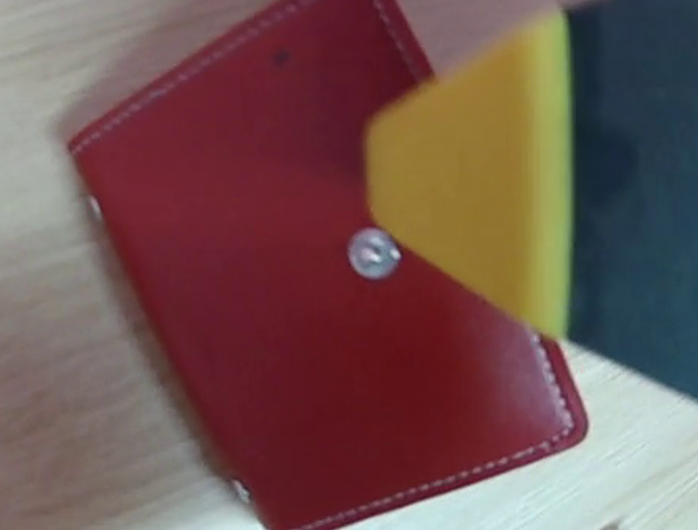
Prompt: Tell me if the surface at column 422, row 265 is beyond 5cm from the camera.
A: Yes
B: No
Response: A

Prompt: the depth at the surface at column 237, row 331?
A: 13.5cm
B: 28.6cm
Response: A

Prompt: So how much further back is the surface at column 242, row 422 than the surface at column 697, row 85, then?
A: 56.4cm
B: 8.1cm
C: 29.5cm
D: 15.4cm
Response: B

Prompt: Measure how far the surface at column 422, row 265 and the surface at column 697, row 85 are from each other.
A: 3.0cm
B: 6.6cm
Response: B

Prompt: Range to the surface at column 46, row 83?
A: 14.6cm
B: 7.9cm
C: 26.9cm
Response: A

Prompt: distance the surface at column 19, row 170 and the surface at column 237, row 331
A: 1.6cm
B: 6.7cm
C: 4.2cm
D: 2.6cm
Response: B

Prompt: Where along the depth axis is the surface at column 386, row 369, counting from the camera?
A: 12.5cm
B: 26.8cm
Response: A

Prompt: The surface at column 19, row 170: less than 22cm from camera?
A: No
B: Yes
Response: B

